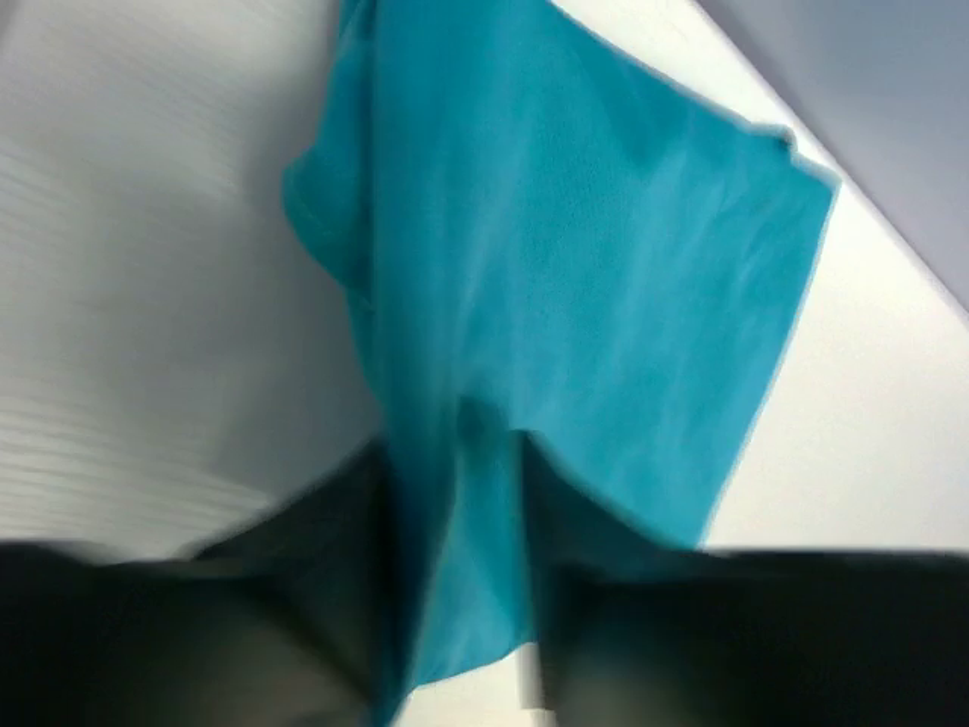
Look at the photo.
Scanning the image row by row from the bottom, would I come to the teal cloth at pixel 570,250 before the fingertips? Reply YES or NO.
NO
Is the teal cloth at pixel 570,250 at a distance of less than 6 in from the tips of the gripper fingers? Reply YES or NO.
YES
